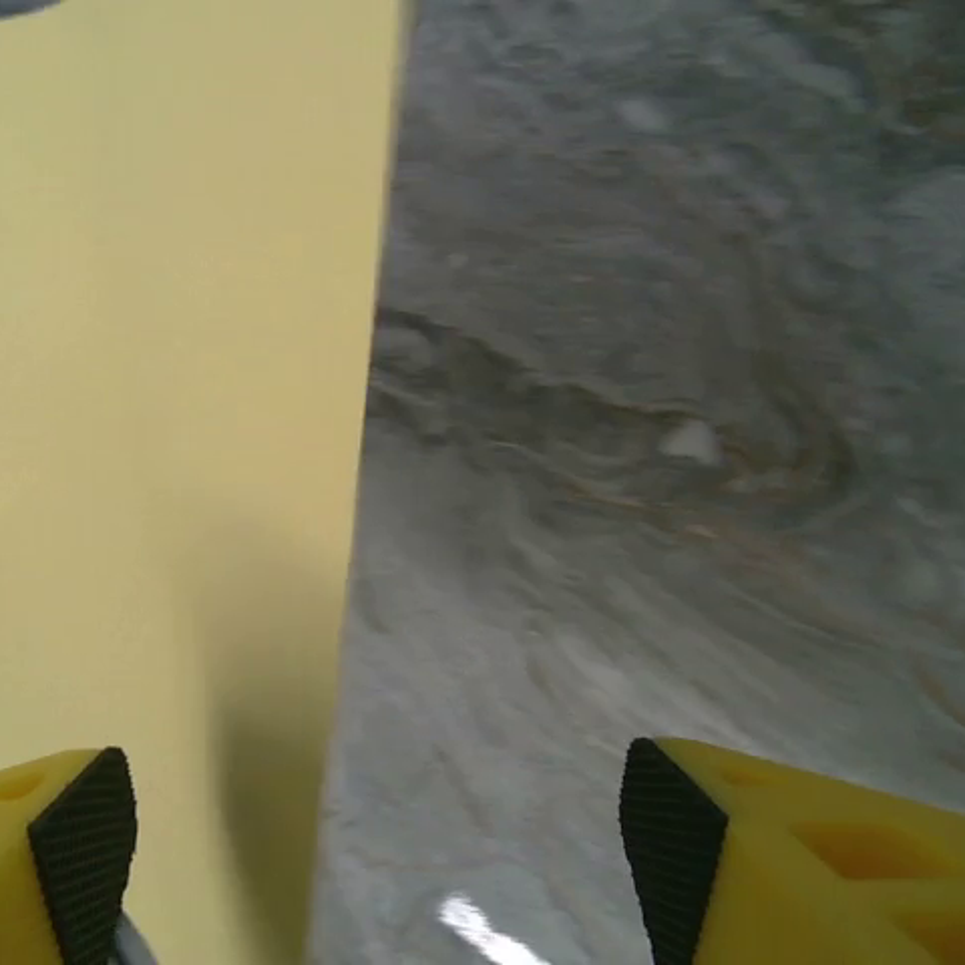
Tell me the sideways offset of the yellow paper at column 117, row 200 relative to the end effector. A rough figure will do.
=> left by 5cm
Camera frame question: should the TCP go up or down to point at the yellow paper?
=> up
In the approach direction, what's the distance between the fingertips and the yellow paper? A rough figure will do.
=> 8cm
